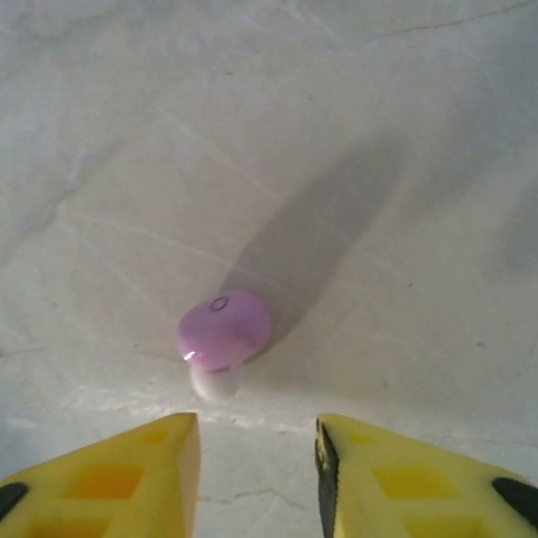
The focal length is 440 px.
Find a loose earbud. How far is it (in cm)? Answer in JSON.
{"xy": [223, 328], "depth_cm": 10.3}
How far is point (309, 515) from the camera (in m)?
0.115
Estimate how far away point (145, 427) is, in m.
0.083
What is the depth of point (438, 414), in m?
0.104
